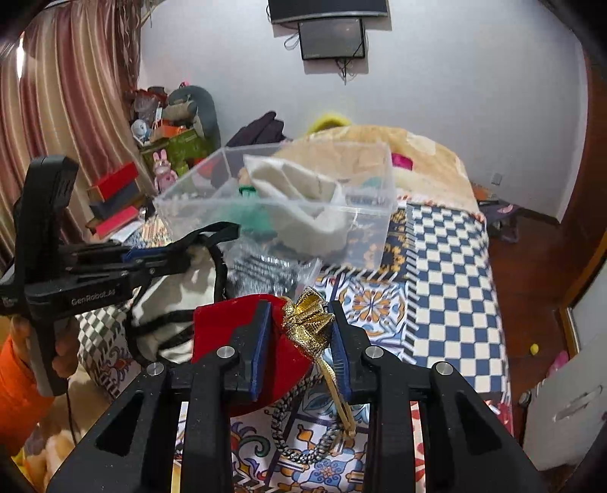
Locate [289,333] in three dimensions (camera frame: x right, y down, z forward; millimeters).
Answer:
(-3, 38, 106)

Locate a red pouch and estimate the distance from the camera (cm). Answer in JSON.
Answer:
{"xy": [228, 322], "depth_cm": 11.4}

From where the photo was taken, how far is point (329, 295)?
20.4 centimetres

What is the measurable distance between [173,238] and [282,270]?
0.570ft

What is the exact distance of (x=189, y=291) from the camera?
0.19 meters

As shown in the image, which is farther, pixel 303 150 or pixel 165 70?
pixel 165 70

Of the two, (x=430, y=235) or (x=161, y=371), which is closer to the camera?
(x=161, y=371)

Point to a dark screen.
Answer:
[332, 38]

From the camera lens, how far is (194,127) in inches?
58.42

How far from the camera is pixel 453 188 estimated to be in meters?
0.58

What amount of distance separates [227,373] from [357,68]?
1.63 metres

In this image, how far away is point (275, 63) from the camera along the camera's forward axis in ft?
3.98

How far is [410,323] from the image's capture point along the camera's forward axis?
0.565ft

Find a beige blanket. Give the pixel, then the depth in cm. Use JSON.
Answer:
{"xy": [417, 159], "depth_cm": 66.3}

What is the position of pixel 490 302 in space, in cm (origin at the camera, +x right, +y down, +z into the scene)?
(18.7, 4.9, 16.4)

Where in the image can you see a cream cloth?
(304, 197)

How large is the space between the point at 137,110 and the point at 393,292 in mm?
2276

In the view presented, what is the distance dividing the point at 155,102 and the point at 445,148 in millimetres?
2051

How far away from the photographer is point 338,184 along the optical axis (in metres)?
0.24

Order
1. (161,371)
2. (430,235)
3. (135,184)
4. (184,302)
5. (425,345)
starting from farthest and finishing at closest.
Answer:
(135,184)
(430,235)
(184,302)
(425,345)
(161,371)

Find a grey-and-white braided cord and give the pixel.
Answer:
(303, 457)

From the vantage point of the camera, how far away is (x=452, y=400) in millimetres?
46
